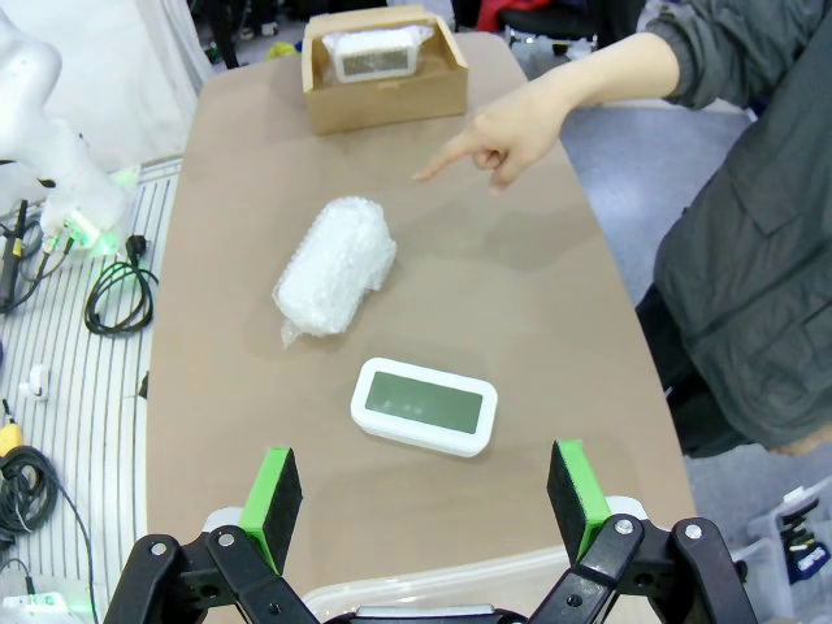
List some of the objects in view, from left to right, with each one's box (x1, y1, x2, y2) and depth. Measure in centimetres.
- bubble wrap package: [273, 198, 396, 346]; 48.9 cm
- cardboard box: [302, 6, 468, 134]; 64.4 cm
- clear plastic container: [303, 547, 658, 624]; 40.4 cm
- bubble wrap package: [322, 25, 433, 83]; 69.1 cm
- white digital device: [351, 358, 498, 458]; 44.0 cm
- black chair: [499, 0, 646, 48]; 183.0 cm

